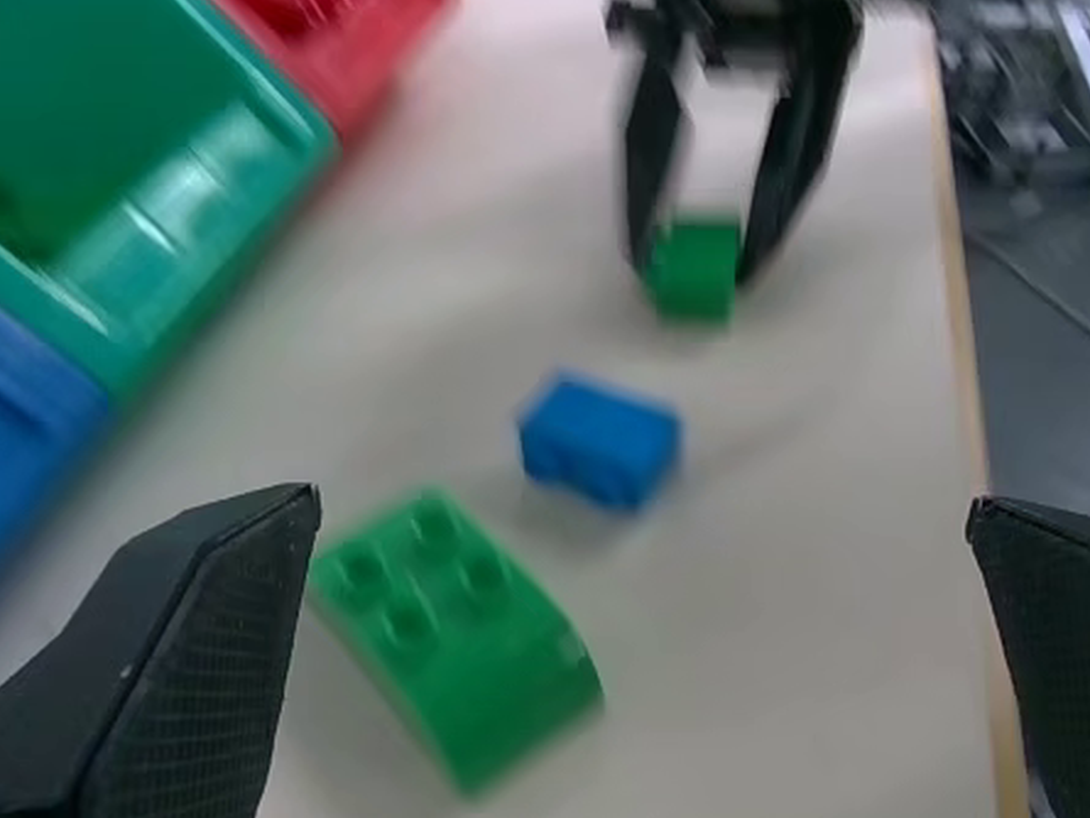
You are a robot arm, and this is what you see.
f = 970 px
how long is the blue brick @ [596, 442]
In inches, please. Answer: 1.4 inches
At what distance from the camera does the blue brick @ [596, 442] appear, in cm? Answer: 21.1 centimetres
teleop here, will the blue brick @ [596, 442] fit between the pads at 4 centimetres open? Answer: yes
